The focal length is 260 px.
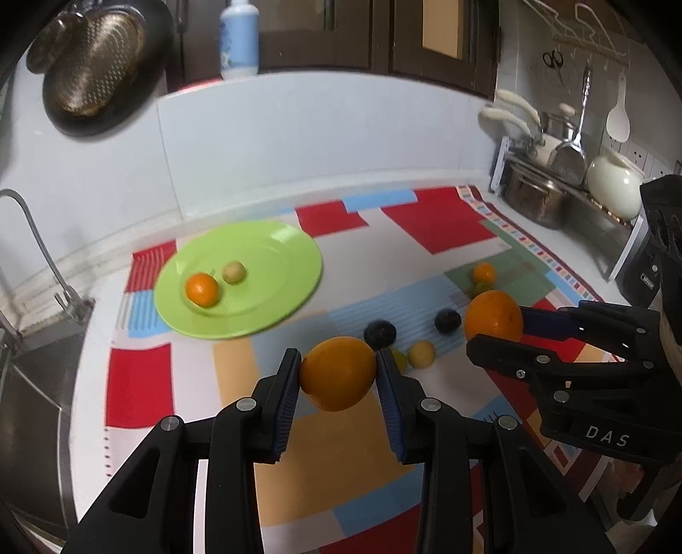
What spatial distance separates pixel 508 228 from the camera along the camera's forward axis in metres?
0.436

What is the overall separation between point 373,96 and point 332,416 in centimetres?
45.4

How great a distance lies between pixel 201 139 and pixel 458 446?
1.375ft

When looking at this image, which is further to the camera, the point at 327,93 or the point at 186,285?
the point at 327,93

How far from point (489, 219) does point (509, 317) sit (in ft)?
1.386

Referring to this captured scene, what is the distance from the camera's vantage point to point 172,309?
0.826 ft

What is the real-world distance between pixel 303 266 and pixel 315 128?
0.755 ft

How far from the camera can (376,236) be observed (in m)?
0.387

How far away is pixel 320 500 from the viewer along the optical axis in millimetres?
142

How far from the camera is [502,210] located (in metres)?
0.499

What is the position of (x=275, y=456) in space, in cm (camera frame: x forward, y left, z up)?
(6.3, 1.8, -4.8)

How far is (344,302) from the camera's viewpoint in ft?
0.939

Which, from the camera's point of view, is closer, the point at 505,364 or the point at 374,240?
the point at 505,364

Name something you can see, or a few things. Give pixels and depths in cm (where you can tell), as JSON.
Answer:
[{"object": "strainer", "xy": [98, 68]}, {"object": "small tangerine", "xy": [202, 290], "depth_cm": 24.9}, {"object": "blue-labelled bottle", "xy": [239, 38]}, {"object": "pale yellow fruit", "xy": [233, 271], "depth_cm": 28.6}, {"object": "dish rack", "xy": [602, 208]}, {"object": "sink", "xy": [33, 383]}]

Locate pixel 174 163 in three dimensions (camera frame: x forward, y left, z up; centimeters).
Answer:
(29.8, 24.1, 18.5)

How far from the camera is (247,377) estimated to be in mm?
217

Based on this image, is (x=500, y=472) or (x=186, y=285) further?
(x=186, y=285)

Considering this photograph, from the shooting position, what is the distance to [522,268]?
13.47 inches
